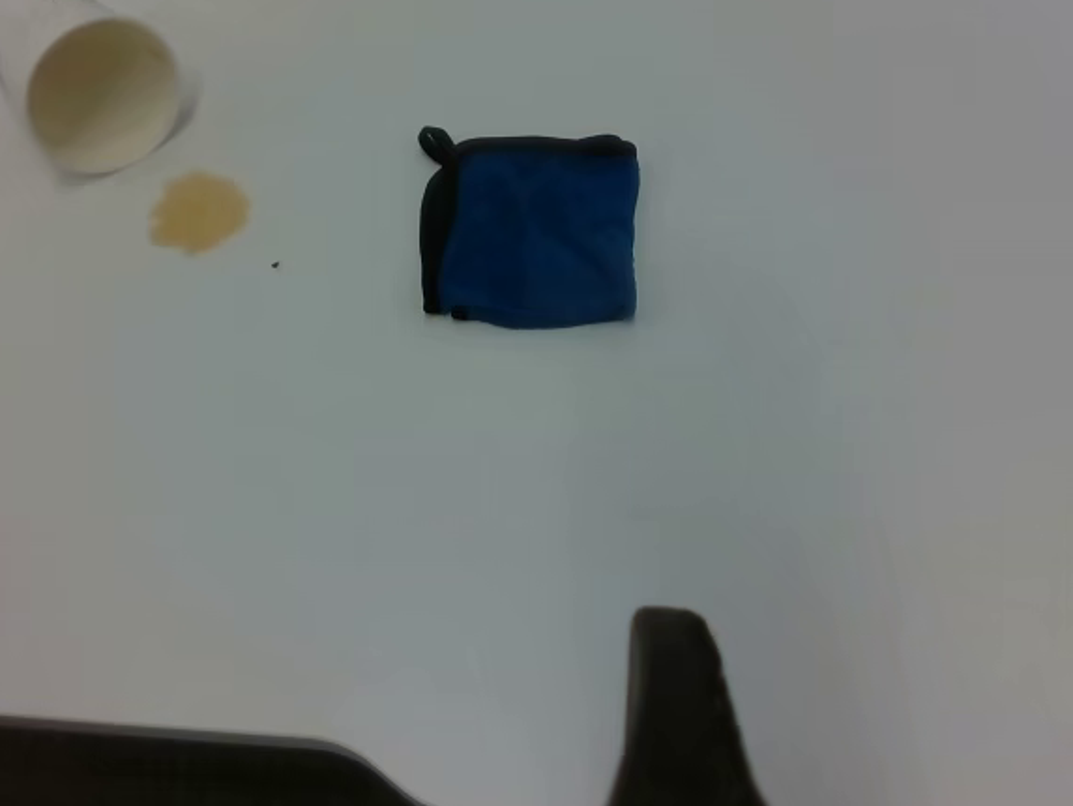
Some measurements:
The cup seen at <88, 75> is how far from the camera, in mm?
611 millimetres, roughly.
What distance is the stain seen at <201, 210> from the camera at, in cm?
It's roughly 60.9 centimetres from the lens.
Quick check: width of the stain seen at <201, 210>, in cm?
Looks like 5.0 centimetres.
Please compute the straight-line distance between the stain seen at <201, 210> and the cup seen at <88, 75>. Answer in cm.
approx 9.3 centimetres
